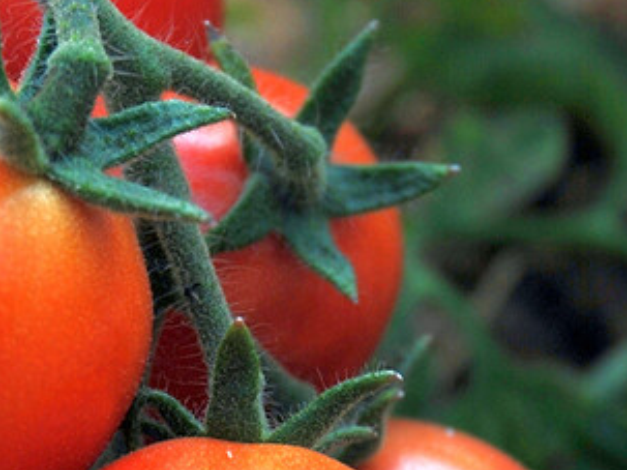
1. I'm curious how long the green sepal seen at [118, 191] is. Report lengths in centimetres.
1.9 cm
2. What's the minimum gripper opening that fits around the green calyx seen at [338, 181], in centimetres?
3.2 cm
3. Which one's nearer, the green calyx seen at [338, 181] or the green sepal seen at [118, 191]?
The green sepal
